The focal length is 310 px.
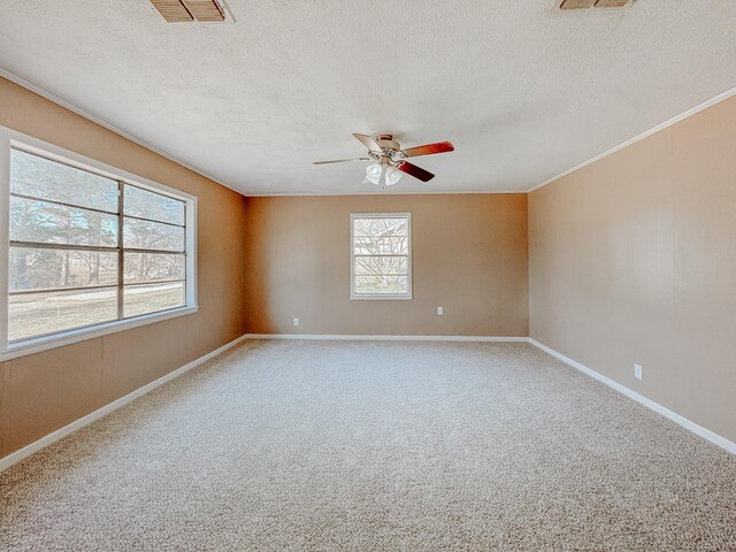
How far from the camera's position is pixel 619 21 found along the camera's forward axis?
1522 mm

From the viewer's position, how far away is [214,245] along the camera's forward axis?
4.43m

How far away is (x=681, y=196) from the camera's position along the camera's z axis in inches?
98.9

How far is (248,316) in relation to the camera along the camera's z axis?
5418 millimetres

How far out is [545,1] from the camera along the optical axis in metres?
1.41

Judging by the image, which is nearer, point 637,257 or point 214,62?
point 214,62

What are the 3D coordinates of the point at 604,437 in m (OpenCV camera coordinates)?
(1.79, 1.22, 2.31)

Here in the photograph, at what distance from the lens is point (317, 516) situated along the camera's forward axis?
1.60 meters

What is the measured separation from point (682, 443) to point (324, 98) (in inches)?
142

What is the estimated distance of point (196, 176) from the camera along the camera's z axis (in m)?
3.98

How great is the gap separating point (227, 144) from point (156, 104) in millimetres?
792

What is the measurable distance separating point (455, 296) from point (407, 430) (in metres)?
3.15

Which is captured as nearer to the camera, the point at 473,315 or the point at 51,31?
the point at 51,31

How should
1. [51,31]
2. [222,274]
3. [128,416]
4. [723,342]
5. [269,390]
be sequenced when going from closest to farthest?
[51,31] → [723,342] → [128,416] → [269,390] → [222,274]

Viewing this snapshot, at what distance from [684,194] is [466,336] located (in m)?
3.33

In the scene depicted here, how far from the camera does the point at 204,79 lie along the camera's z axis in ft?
6.57

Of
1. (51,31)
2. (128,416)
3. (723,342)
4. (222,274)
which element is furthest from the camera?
(222,274)

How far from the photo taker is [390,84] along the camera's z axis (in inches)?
80.4

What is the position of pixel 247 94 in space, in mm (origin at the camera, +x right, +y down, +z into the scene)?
(-855, -1289, 2178)

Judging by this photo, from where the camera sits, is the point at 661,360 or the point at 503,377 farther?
the point at 503,377

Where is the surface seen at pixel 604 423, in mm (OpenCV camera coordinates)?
(1940, 1213, 2512)

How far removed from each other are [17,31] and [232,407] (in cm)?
284

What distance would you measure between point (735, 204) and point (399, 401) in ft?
9.68
